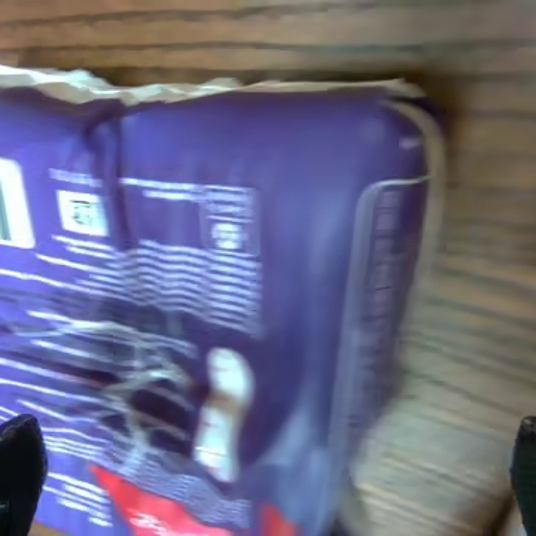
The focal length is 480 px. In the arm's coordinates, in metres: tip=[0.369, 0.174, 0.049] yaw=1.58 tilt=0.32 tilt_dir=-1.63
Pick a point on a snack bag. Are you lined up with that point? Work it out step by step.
Snack bag: pixel (158, 233)
Where the gripper would land: (276, 438)
Offset right in the picture ≈ -0.024 m
Offset up in the picture ≈ 0.039 m
Picture right, in the arm's axes = (cos(yaw), sin(yaw)) = (cos(1.58), sin(1.58)) = (-0.009, 1.000)
Picture up, in the arm's axes = (-sin(yaw), cos(yaw)) = (-1.000, -0.009)
Move = offset right * picture right + offset up * picture up = -0.024 * (-0.009, 1.000) + 0.039 * (-1.000, -0.009) = (-0.039, -0.024) m
Target = tip + move = (0.369, 0.174) + (-0.039, -0.024) = (0.330, 0.150) m
Length of the move = sqrt((-0.039)^2 + (-0.024)^2) = 0.046 m
Lined up (within 0.02 m)? 0.046 >= 0.02, so no
